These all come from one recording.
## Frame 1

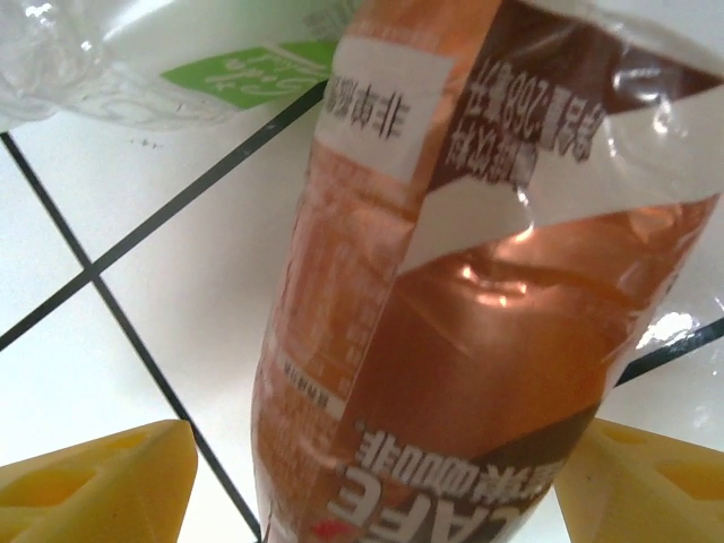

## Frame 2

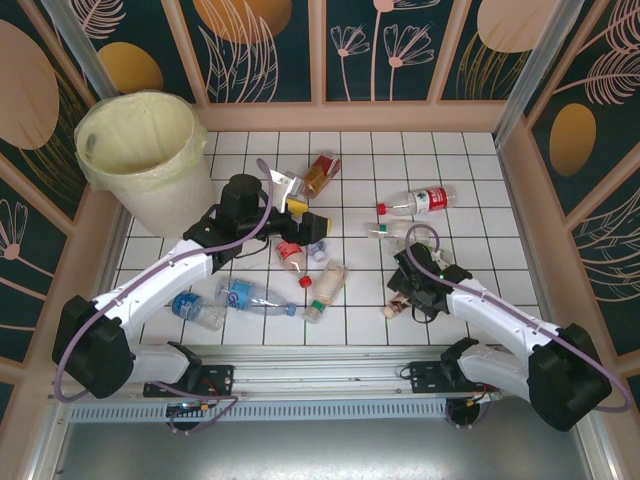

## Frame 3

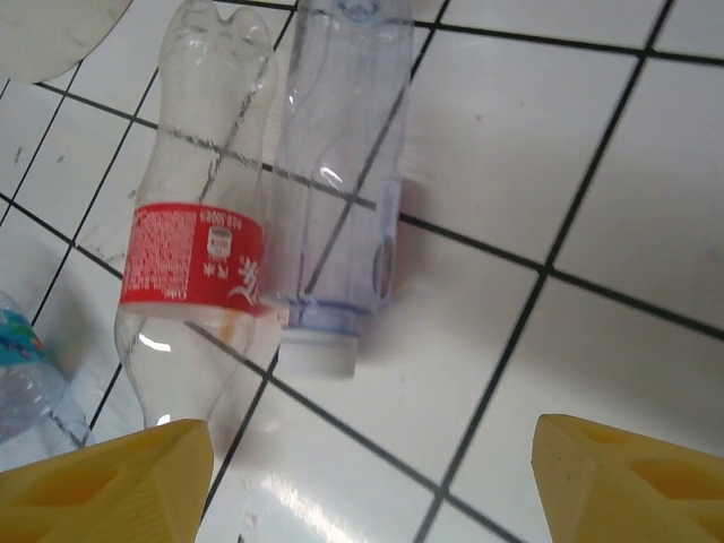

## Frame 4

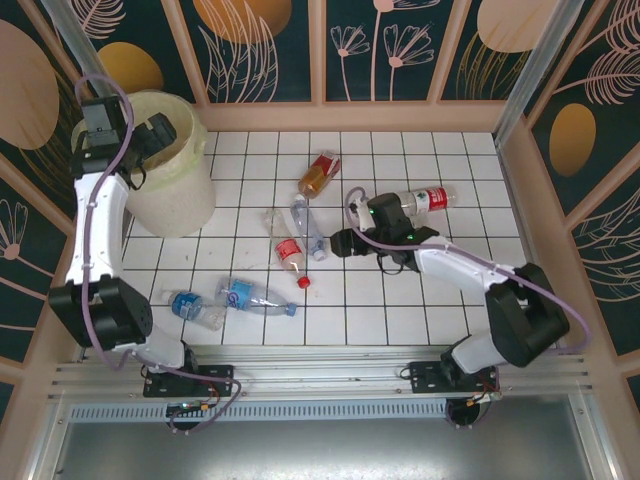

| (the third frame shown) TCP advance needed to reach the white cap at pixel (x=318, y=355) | 7 cm |
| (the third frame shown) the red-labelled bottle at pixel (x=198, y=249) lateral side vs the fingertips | Left |
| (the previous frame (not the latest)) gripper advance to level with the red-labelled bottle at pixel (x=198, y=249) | 11 cm |
